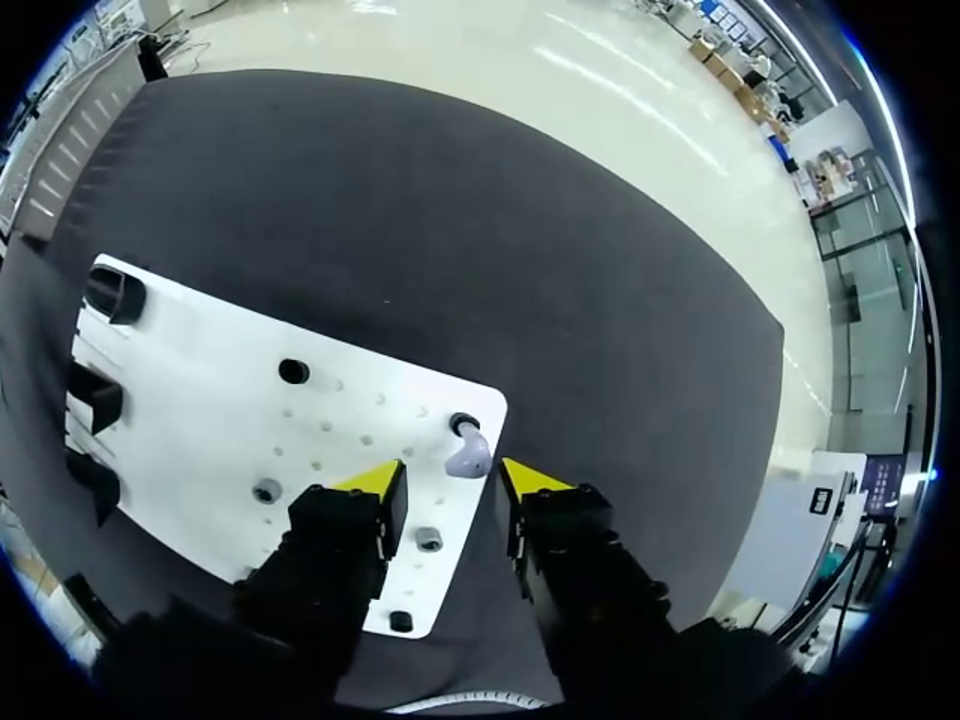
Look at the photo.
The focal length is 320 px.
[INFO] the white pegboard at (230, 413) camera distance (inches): 5
